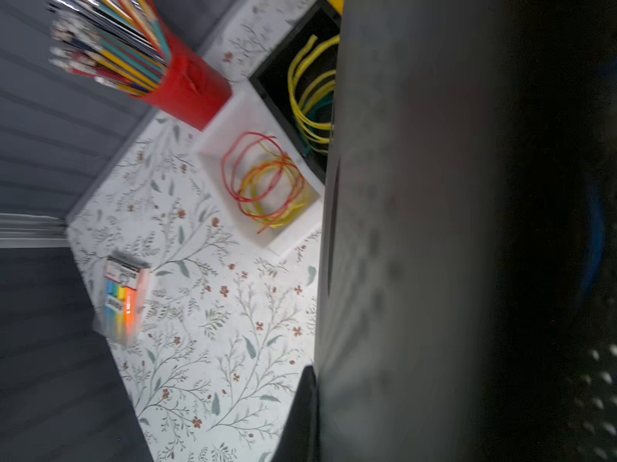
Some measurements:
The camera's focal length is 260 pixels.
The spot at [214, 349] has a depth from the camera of 0.424 m.
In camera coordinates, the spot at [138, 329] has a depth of 0.489 m.
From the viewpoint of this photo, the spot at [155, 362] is 0.472 m away.
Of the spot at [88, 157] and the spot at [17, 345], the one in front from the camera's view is the spot at [17, 345].
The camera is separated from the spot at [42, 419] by 0.434 m.
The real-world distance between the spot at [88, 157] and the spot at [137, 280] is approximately 0.267 m.
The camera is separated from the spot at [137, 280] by 0.471 m.
